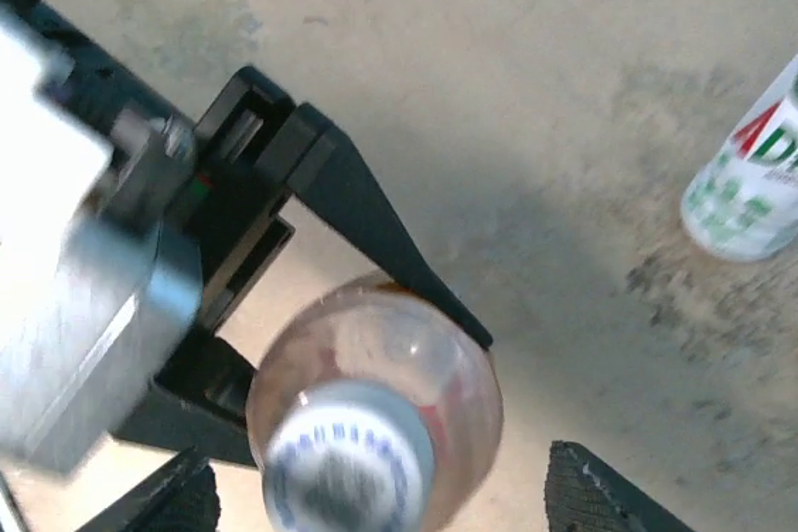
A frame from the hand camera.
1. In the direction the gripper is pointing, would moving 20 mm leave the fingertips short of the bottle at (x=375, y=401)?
no
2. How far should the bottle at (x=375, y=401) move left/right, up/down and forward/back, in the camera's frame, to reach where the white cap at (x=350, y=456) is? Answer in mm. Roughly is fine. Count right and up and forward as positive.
(-4, -8, -5)
